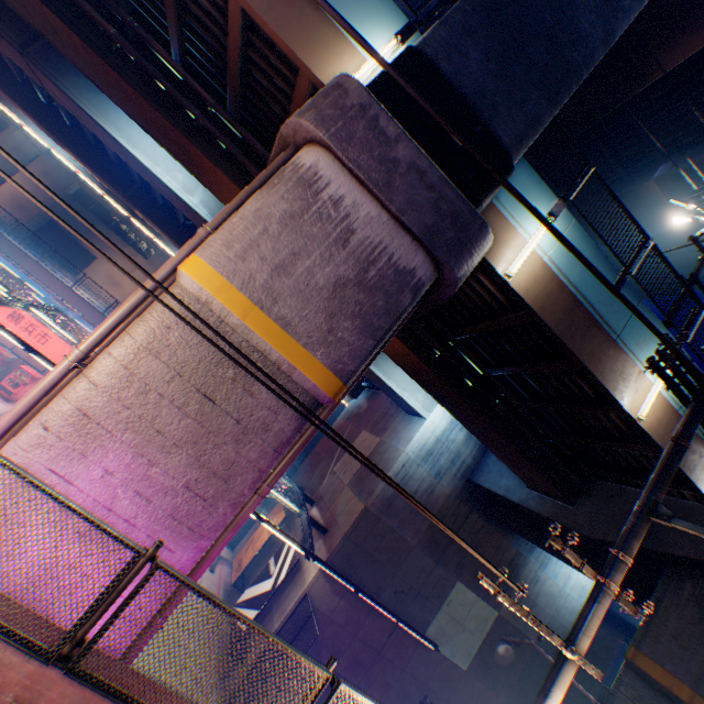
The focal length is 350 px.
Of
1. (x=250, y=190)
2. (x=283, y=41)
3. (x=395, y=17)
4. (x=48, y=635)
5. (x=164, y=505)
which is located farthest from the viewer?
(x=395, y=17)

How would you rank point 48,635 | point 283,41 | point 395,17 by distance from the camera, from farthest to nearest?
1. point 395,17
2. point 283,41
3. point 48,635

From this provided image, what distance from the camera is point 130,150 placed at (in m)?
13.8

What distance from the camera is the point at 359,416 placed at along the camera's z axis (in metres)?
24.5

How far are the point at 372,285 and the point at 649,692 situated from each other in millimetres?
11834

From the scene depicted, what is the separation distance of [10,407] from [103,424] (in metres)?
23.0

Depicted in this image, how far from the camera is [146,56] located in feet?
29.8

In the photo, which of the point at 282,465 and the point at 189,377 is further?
the point at 282,465

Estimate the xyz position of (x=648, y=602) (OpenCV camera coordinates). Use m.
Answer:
(3.95, 3.33, 4.69)

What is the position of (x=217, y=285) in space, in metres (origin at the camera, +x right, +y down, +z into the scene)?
(-2.05, -1.01, 5.37)

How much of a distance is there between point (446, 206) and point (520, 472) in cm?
1119

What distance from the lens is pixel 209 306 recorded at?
538 cm

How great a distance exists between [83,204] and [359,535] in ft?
162

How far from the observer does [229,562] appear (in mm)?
23266

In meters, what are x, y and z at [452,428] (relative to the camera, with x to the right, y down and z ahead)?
(4.94, 3.75, 17.27)

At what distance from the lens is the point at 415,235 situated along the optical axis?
6.32 meters

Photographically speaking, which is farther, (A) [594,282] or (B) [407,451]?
(B) [407,451]

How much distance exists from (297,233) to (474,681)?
2214 centimetres

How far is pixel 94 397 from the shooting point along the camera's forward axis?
193 inches

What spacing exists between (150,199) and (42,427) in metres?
24.4

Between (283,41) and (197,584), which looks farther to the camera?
(283,41)

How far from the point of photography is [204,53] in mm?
8773

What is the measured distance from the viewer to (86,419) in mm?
4852
